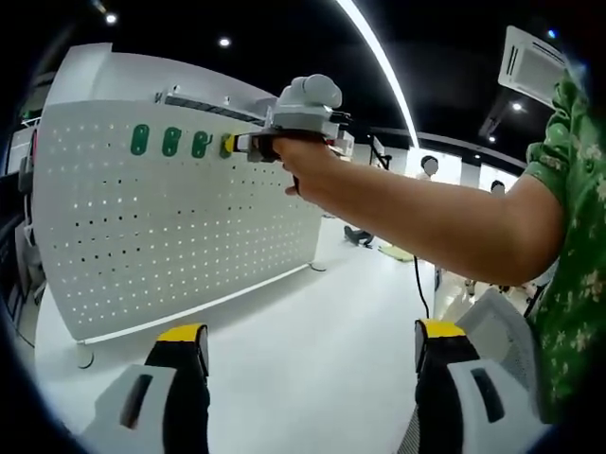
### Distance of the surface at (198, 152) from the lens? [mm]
Somewhere near 270 millimetres.

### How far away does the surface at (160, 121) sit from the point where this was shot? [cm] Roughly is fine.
It's 20 centimetres away.

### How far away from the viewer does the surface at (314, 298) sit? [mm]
Looks like 480 millimetres.

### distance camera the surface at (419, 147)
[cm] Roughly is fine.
That's 486 centimetres.

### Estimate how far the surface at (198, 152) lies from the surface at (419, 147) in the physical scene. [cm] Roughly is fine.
It comes to 622 centimetres.

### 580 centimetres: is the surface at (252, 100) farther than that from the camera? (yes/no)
No

